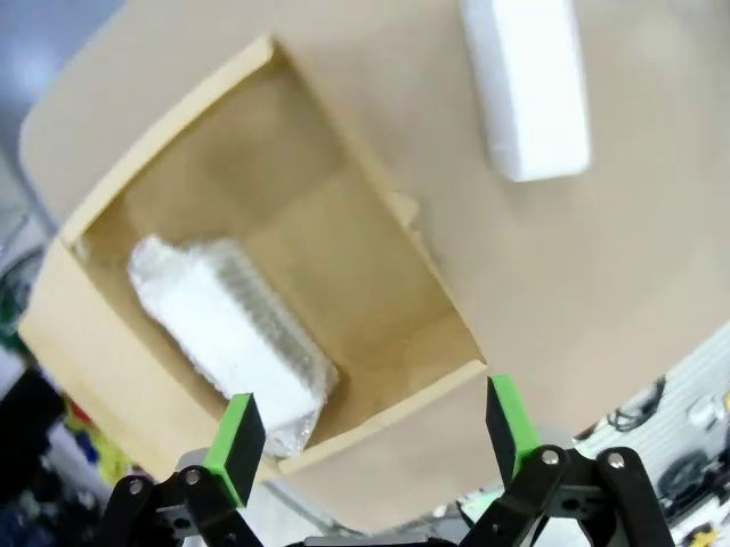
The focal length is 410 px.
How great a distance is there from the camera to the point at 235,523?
7.8 cm

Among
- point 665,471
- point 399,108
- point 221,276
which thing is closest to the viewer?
point 221,276

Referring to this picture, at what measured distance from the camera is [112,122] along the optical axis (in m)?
0.27

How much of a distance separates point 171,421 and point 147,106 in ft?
0.80

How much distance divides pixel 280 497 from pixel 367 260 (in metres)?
1.63

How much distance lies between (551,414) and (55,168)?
54.4cm

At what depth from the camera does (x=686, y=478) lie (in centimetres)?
67.4

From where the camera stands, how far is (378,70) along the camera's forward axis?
0.881 ft

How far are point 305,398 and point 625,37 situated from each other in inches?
15.11

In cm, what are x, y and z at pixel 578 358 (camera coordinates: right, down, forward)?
(21.0, 7.8, 37.3)

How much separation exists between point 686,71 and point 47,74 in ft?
1.92

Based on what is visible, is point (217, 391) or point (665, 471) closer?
point (217, 391)

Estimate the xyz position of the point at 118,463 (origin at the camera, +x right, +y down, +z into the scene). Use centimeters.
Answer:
(-92.8, 68.1, 123.7)

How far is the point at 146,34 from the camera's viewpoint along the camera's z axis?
0.25m

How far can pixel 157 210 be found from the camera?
0.978 ft

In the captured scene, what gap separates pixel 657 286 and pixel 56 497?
105.20 inches

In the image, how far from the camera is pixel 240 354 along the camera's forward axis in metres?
0.26

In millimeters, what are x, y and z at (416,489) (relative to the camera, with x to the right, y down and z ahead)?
(56, 240, 432)

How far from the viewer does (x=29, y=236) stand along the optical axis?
1171 millimetres

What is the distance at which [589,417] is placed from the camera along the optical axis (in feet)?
1.33

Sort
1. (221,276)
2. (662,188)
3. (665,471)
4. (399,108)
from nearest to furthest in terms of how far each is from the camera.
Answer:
(221,276) < (399,108) < (662,188) < (665,471)

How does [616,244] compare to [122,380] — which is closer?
[122,380]

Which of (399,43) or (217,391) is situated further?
(217,391)
